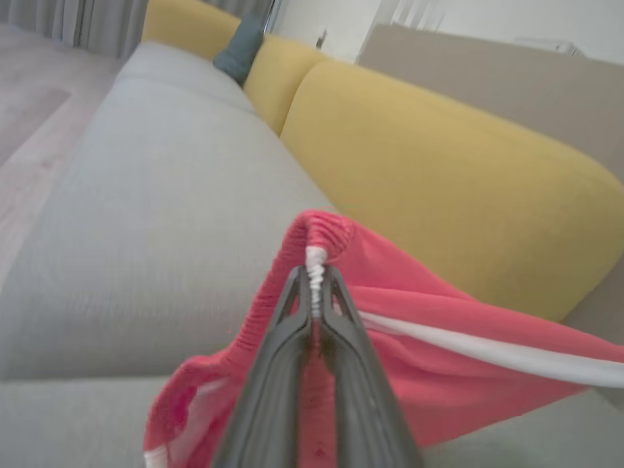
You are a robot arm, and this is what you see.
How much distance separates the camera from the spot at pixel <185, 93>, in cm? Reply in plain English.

The z-distance from the camera to the spot at pixel <185, 93> is 108.3 centimetres.

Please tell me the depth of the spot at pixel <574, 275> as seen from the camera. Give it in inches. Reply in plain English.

Looking through the camera, the spot at pixel <574, 275> is about 20.3 inches away.

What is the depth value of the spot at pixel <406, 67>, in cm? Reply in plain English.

The depth of the spot at pixel <406, 67> is 124.3 centimetres.

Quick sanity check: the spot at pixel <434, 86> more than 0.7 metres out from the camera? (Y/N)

Y

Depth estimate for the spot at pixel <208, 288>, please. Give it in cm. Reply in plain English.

The spot at pixel <208, 288> has a depth from the camera of 37.9 centimetres.

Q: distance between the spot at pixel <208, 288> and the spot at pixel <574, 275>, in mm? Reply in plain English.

The straight-line distance between the spot at pixel <208, 288> and the spot at pixel <574, 275> is 582 millimetres.

